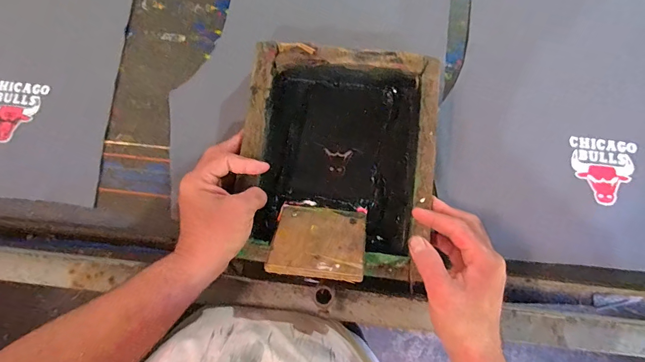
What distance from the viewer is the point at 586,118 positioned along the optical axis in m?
0.483

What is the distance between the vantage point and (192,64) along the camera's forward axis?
508mm

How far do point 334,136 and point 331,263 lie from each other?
0.565 ft

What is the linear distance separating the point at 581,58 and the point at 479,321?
0.398 m

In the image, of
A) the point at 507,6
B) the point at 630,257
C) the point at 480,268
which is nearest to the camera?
the point at 480,268

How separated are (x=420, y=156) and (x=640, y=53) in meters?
0.347

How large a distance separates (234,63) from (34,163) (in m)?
0.299

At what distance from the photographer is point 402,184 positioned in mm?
470

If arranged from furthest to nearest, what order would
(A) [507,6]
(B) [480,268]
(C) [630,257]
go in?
(A) [507,6]
(C) [630,257]
(B) [480,268]

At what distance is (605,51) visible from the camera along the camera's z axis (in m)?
0.500

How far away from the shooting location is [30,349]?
0.334m

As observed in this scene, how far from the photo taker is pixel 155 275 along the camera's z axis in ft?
1.190

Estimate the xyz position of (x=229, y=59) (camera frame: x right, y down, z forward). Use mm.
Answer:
(-127, -165, 506)

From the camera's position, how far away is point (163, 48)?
0.515 m

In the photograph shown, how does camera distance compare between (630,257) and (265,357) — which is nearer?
(265,357)

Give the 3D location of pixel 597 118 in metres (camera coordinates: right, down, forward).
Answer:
(0.357, -0.081, 0.483)

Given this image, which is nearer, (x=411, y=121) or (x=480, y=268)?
(x=480, y=268)

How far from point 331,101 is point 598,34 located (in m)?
0.376

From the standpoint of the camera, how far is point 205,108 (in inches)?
19.34

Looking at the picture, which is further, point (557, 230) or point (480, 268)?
point (557, 230)

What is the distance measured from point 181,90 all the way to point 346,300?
1.136 feet

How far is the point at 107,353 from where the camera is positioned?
1.116ft

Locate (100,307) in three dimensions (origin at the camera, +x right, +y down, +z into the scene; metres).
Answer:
(-0.210, 0.120, 0.351)
